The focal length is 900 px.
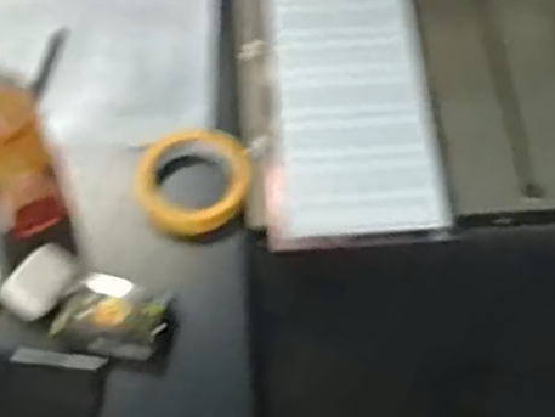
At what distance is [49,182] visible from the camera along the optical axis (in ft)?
2.457

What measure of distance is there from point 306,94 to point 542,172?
0.232 m

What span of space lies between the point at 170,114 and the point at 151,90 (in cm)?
3.4

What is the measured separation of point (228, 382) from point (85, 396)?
113 mm

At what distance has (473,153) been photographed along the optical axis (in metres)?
0.835

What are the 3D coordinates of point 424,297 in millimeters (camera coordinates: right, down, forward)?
(119, 72, 728)

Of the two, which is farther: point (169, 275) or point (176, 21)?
point (176, 21)

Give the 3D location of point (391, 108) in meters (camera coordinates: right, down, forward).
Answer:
(0.109, -0.094, 0.863)

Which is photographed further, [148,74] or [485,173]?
[148,74]

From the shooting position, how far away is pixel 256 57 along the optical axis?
2.958 feet

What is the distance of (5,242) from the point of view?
777 millimetres

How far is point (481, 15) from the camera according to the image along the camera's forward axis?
0.939 metres

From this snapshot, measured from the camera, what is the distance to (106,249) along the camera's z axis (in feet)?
2.642

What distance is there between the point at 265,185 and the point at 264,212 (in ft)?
0.096

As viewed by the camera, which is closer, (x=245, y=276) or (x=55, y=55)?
(x=245, y=276)

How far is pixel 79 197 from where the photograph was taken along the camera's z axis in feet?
2.729

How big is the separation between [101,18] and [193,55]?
10.6 cm

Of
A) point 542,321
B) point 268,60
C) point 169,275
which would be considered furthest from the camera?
point 268,60

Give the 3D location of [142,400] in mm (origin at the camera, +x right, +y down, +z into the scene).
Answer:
(-108, 154, 716)

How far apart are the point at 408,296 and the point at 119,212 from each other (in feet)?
0.907

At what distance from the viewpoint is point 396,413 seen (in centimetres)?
70.9

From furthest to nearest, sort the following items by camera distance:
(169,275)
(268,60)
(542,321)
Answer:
1. (268,60)
2. (169,275)
3. (542,321)

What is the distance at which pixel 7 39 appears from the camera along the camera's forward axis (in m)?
0.909
